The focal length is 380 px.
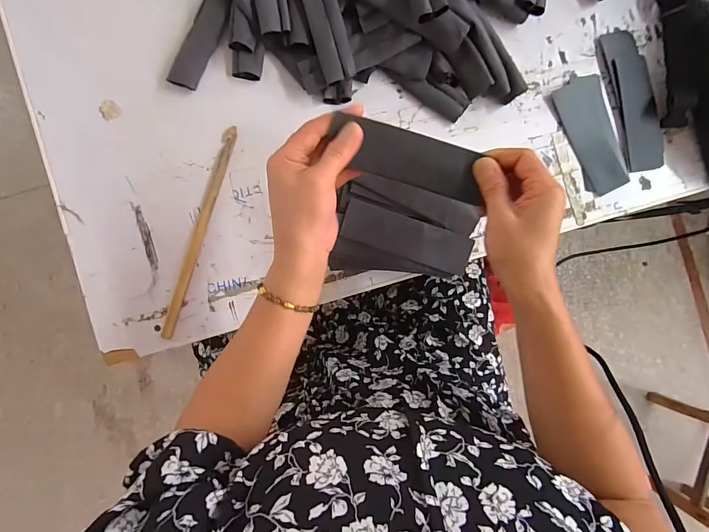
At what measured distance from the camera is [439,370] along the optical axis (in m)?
0.487

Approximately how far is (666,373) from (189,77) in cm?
162.2

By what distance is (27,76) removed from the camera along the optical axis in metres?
0.469

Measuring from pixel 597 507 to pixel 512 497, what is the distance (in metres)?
0.065

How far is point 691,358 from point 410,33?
1.514 meters

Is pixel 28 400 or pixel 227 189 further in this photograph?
pixel 28 400

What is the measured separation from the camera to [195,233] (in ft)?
1.552

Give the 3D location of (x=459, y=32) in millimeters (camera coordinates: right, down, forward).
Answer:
(119, -265, 438)

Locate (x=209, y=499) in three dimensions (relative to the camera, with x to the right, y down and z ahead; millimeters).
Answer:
(-92, 149, 242)

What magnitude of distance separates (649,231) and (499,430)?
1302 mm

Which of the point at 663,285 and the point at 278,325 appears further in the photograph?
the point at 663,285

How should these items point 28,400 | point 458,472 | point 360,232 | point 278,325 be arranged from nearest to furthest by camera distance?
point 458,472 → point 278,325 → point 360,232 → point 28,400

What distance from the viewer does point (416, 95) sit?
489 mm

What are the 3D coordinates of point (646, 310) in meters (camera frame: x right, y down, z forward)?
(1.014, 0.155, 1.317)

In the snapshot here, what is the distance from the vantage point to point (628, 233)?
133.8 centimetres

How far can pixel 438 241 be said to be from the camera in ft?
1.446

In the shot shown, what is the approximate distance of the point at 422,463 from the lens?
25.6 cm

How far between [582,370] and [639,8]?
505 millimetres

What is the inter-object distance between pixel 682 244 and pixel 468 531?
1.573 m

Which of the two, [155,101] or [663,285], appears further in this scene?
[663,285]

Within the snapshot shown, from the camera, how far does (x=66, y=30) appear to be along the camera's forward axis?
476mm

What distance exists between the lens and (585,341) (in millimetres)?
1314

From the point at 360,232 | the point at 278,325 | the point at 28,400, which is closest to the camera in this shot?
the point at 278,325
